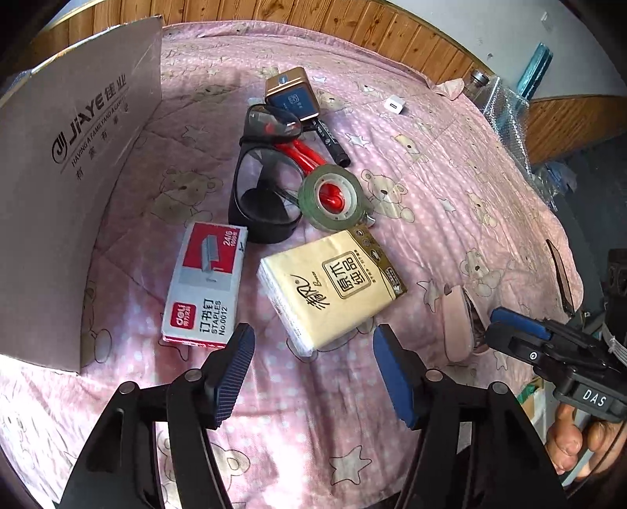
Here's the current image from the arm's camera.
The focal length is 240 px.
Query: Could you estimate how far the point at (x=288, y=153) is from the camera, in metres? Tell me briefly.
Result: Roughly 0.180 m.
Query: Find the distance between the point at (x=406, y=371) and the camera. Report lengths in metres. Answer in a sentence.
Result: The depth is 0.077 m.
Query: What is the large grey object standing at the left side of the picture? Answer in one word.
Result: Box
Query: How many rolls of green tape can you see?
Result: Just one
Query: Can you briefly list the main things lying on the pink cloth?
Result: Box, tissue pack, staples box, tape, glasses, red-handled tool
Query: Depth order question: does the point at (x=501, y=152) come after the point at (x=394, y=383) going away from the camera? (Y/N)
Result: Y
Query: Find which of the point at (x=381, y=65) and the tissue pack at (x=333, y=282) lies farther from the camera. Answer in a sentence.
Result: The point at (x=381, y=65) is deeper.
